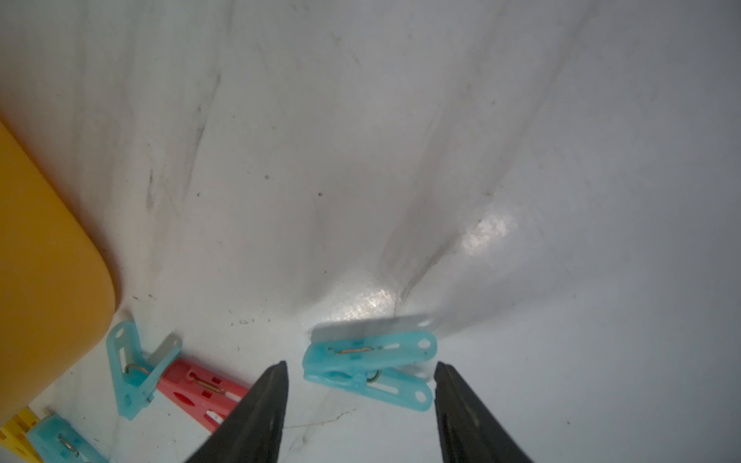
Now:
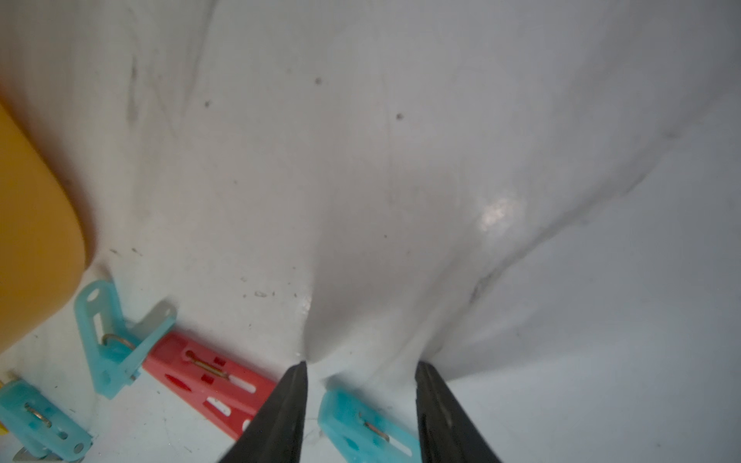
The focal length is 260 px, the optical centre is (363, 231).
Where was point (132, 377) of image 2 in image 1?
[148, 400]
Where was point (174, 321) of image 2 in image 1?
[180, 349]
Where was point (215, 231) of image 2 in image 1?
[208, 277]
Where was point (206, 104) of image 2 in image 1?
[197, 195]
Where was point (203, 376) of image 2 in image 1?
[203, 392]
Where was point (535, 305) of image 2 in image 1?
[440, 313]
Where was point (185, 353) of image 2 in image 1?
[189, 374]
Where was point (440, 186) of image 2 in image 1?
[354, 235]
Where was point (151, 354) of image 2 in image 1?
[163, 377]
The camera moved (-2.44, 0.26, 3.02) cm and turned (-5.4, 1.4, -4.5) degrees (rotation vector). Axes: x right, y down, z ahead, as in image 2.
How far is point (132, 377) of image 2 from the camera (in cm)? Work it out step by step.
In image 1: (148, 400)
Lens distortion: small, but non-square pixels can throw off triangulation
Depth ≈ 11.2 cm
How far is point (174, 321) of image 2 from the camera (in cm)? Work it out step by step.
In image 1: (180, 349)
Lens distortion: small, but non-square pixels can throw off triangulation
Depth ≈ 10.0 cm
